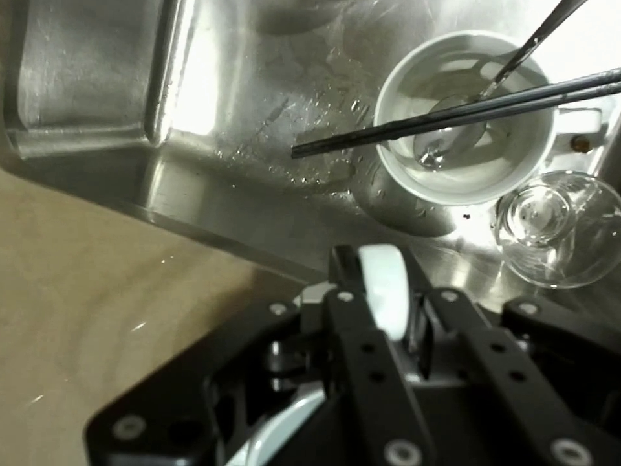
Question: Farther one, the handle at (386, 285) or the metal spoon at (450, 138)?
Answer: the metal spoon

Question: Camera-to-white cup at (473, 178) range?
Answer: about 36.3 centimetres

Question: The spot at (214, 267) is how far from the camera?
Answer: about 24.1 centimetres

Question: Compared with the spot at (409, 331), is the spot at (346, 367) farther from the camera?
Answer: no

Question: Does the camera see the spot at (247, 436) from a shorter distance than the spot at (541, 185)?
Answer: yes

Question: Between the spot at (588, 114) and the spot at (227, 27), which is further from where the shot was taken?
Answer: the spot at (227, 27)

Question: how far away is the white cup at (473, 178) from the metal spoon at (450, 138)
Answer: about 3.4 centimetres

